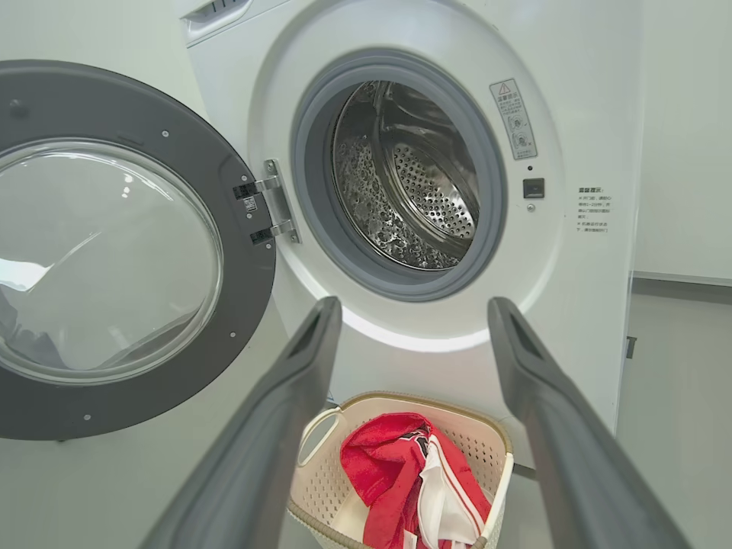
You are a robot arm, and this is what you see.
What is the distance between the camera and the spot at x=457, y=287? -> 19.3 inches or so.
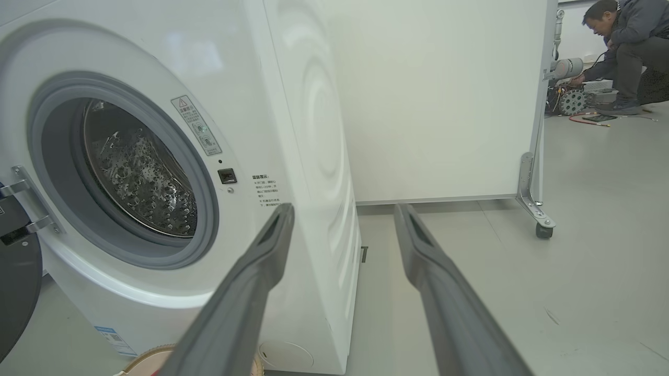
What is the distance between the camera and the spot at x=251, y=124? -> 11.6 inches or so.
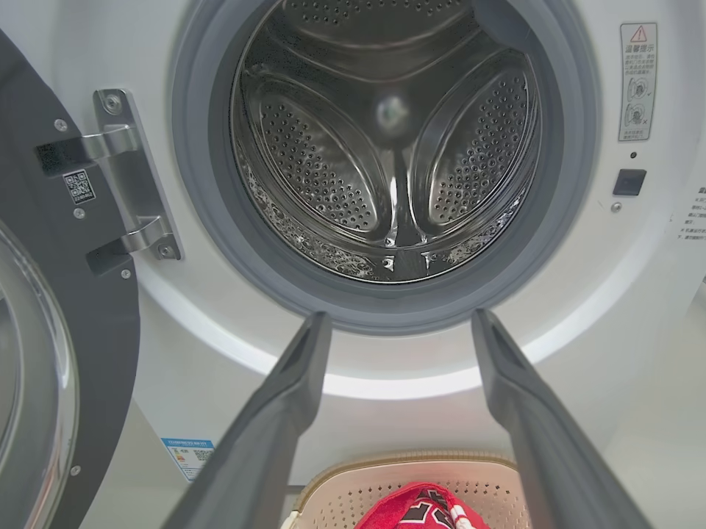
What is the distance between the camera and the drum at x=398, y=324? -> 13.8 inches or so.
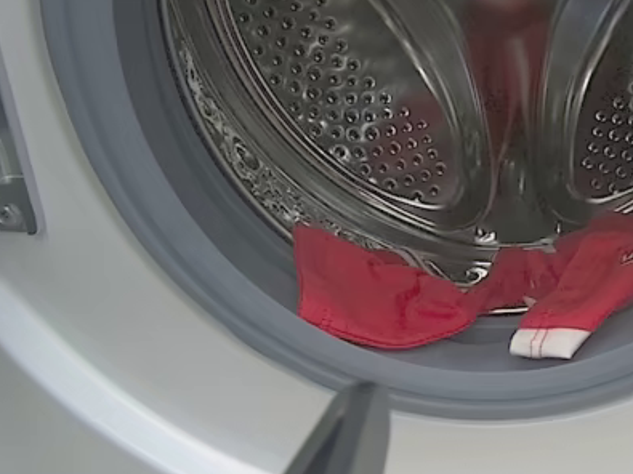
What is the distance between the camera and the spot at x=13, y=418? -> 15.3 inches or so.
